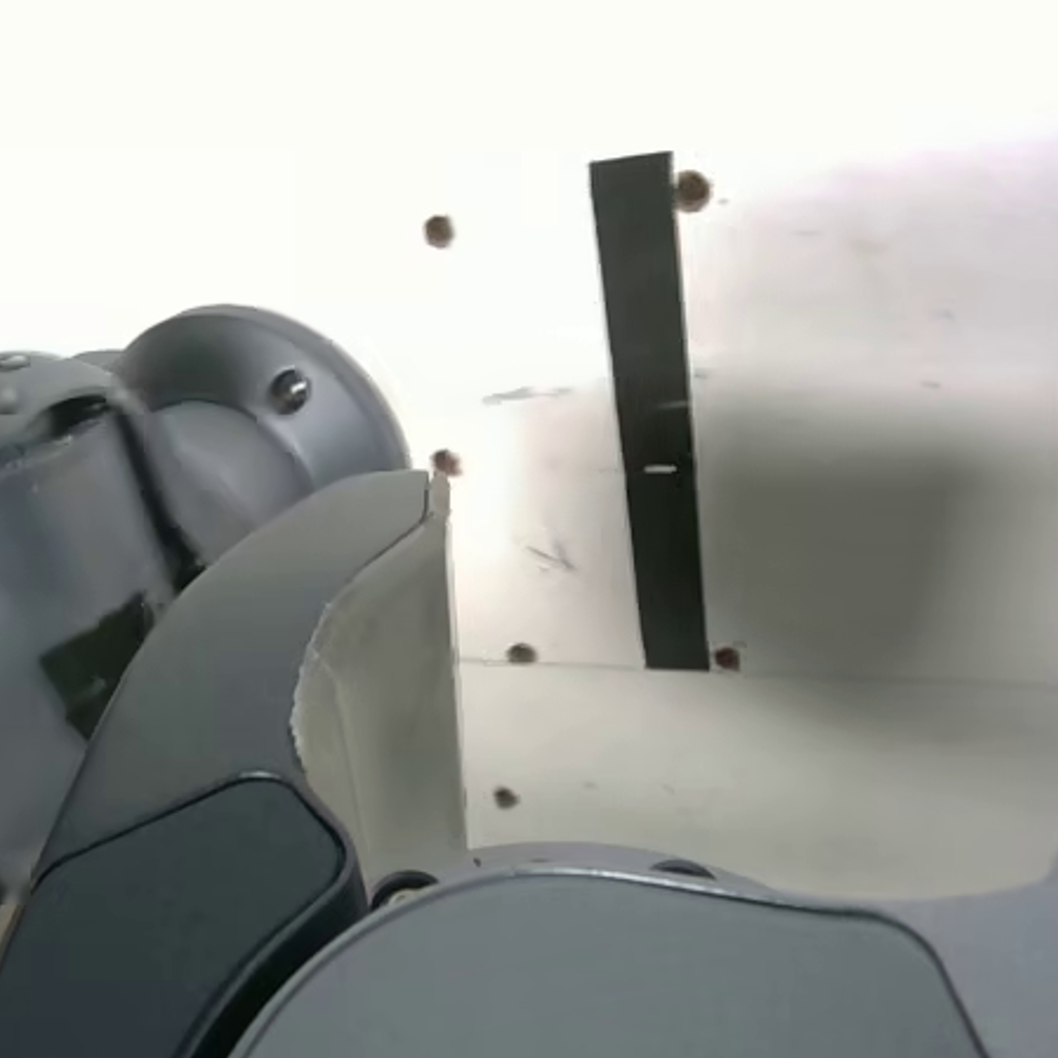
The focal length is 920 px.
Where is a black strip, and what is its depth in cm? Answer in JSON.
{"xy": [630, 187], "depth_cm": 22.0}
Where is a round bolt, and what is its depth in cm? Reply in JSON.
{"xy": [291, 389], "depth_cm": 26.0}
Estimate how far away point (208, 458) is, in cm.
23.9
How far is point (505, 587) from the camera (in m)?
0.291
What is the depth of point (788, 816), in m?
0.302
